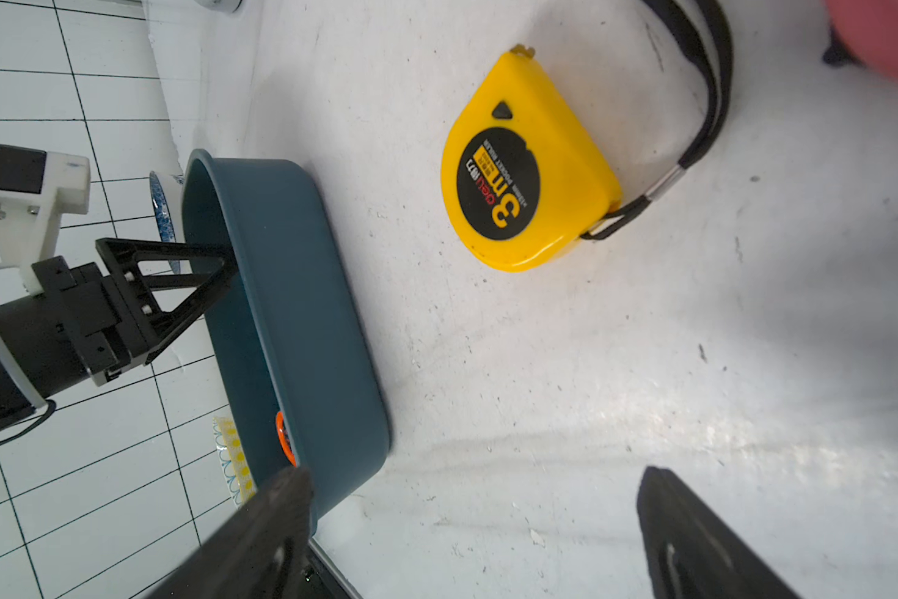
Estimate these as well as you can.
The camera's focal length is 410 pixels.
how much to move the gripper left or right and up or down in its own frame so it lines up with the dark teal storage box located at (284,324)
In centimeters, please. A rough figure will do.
left by 12 centimeters, down by 6 centimeters
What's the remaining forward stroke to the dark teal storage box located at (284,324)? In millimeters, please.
about 140 millimeters
